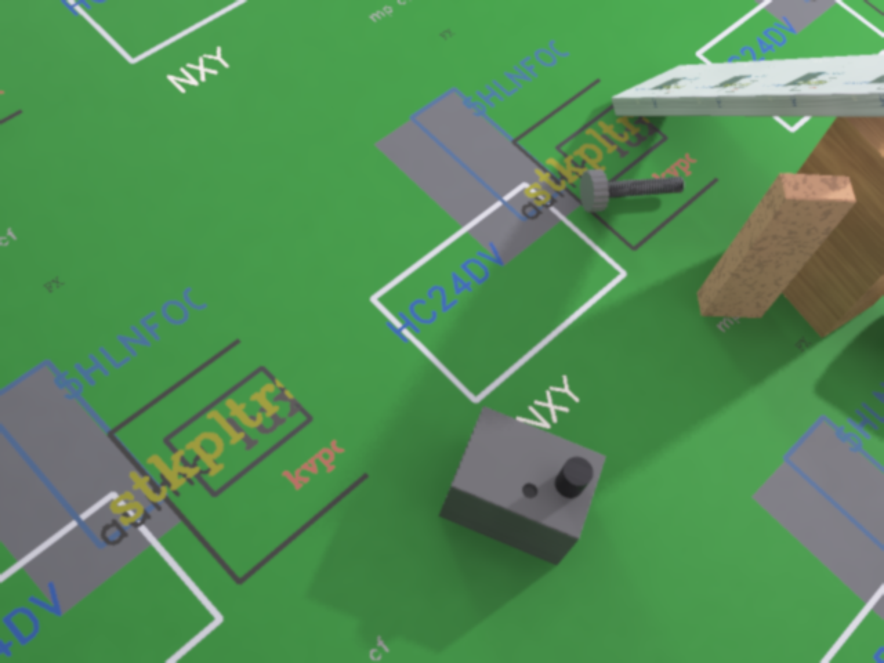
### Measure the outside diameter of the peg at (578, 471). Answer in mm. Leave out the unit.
14

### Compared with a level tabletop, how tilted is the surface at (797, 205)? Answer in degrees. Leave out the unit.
88

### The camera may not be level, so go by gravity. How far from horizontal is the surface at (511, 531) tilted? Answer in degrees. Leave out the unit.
90

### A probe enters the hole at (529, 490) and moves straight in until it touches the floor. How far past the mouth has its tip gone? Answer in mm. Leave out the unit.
5

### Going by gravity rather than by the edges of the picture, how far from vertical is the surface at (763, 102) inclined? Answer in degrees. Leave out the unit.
1

